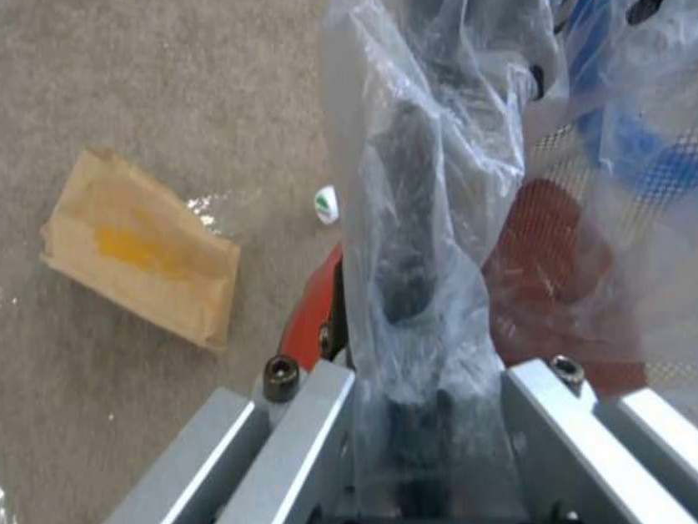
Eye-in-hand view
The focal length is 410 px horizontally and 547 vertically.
- How far away does the point at (622, 169) sit from the point where this was shot?
- 17.5 centimetres
- Tell me how much more distant the point at (601, 200) is than the point at (690, 10).
- 5.6 centimetres
- Of the point at (144, 414) and the point at (479, 60), which sits deeper in the scene?
- the point at (144, 414)
- is the point at (366, 430) closer than 4 centimetres to the camera
(Y/N)
- N
- Depth of the point at (409, 16) from the viewer?
- 9.5 centimetres
